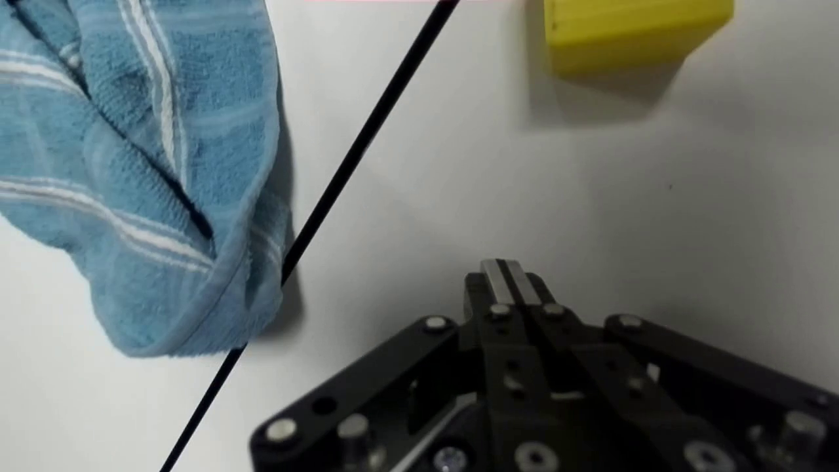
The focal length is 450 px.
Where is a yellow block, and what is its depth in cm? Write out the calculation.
Position in the image: (607, 35)
Edges: (546, 38), (706, 38)
Size in the image = 706 - 546 = 160 px
True size: about 5.2 cm
Depth = focal length * true size / size in the image = 450 * 5.2 / 160 = 14.6 cm
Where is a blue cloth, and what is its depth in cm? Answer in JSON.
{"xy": [141, 117], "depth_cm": 21.2}
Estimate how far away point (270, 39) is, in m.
0.222
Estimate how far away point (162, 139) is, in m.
0.209
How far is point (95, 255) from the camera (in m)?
0.239
